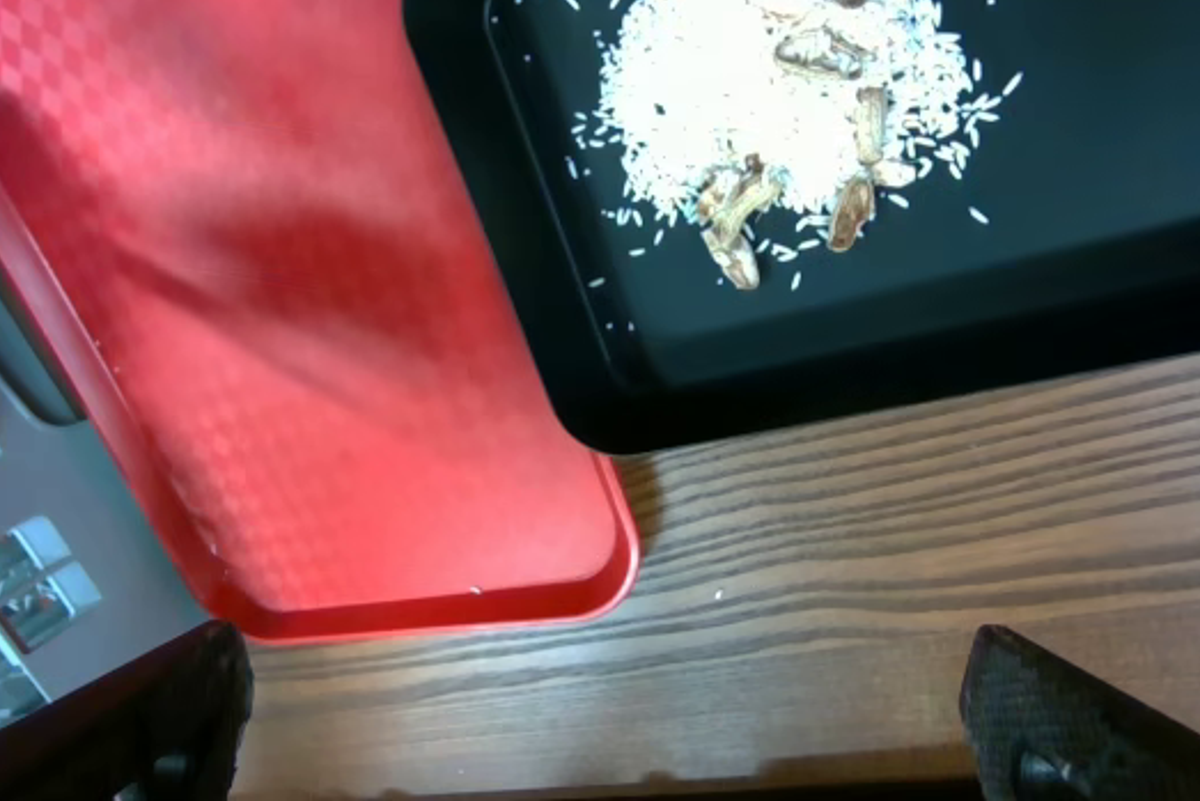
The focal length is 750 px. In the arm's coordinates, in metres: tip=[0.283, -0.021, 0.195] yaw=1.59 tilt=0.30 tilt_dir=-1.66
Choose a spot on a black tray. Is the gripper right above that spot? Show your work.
Black tray: pixel (1155, 182)
Where the gripper would land: (772, 278)
Error right in the picture ≈ 0.113 m
Error up in the picture ≈ 0.041 m
Picture right, in the arm's axes = (cos(yaw), sin(yaw)) = (cos(1.59), sin(1.59)) = (-0.019, 1.000)
Picture up, in the arm's axes = (-sin(yaw), cos(yaw)) = (-1.000, -0.019)
Move = error right × picture right + error up × picture up = 0.113 × (-0.019, 1.000) + 0.041 × (-1.000, -0.019) = (-0.043, 0.112) m
New position = tip + move = (0.283, -0.021) + (-0.043, 0.112) = (0.240, 0.091) m
Distance to move = √((-0.043)² + 0.112²) = 0.120 m
Lined up (within 0.02 m)? 0.120 ≥ 0.02, so no
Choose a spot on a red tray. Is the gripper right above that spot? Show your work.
Red tray: pixel (177, 122)
Where the gripper would land: (772, 278)
Error right in the picture ≈ -0.269 m
Error up in the picture ≈ 0.049 m
Picture right, in the arm's axes = (cos(yaw), sin(yaw)) = (cos(1.59), sin(1.59)) = (-0.019, 1.000)
Picture up, in the arm's axes = (-sin(yaw), cos(yaw)) = (-1.000, -0.019)
Move = error right × picture right + error up × picture up = -0.269 × (-0.019, 1.000) + 0.049 × (-1.000, -0.019) = (-0.044, -0.270) m
New position = tip + move = (0.283, -0.021) + (-0.044, -0.270) = (0.239, -0.291) m
Distance to move = √((-0.044)² + (-0.270)²) = 0.274 m
Lined up (within 0.02 m)? 0.274 ≥ 0.02, so no
